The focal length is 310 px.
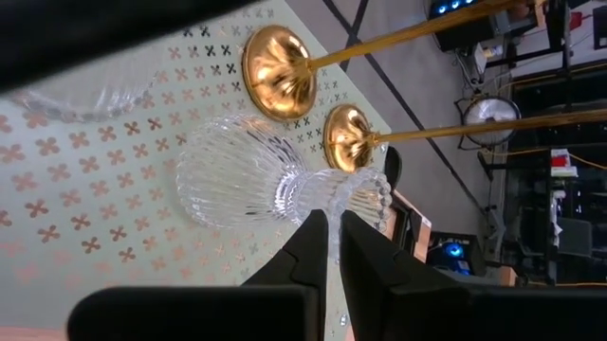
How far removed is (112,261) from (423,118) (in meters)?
3.049

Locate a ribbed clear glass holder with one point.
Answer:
(241, 175)

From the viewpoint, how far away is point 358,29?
81.89 inches

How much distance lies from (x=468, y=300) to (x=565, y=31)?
4.835 metres

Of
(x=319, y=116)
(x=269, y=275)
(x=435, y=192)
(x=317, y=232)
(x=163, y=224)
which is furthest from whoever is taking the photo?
(x=435, y=192)

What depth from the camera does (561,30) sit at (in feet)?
11.552

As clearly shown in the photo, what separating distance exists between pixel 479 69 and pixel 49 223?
15.982 ft

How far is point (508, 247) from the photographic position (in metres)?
3.592

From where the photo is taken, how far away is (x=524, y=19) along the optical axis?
3.244m

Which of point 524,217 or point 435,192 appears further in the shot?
point 524,217

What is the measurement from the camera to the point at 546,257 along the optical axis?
10.810 feet

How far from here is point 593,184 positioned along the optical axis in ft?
11.161

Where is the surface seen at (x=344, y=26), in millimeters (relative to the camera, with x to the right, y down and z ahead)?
(250, -946, 1969)

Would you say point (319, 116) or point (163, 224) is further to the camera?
point (319, 116)

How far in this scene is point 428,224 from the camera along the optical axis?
77.2cm

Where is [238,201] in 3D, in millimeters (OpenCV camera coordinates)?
(-39, 16, 179)

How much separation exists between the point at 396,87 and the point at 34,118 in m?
2.648

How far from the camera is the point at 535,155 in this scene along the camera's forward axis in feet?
12.723
